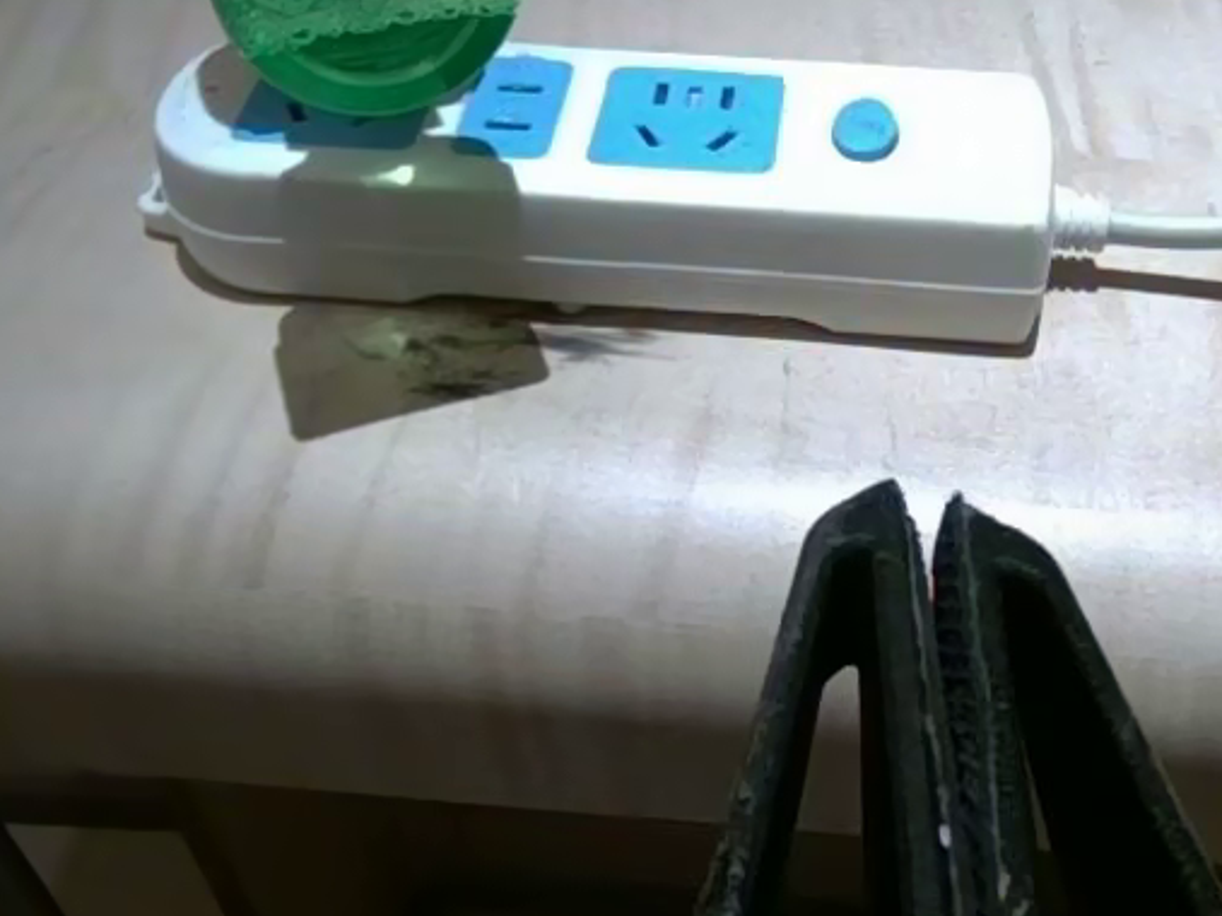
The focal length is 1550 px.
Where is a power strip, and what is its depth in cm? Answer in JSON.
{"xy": [745, 186], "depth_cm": 28.9}
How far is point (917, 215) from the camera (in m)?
0.286
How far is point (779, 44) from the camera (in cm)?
38.2
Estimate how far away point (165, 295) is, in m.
0.314
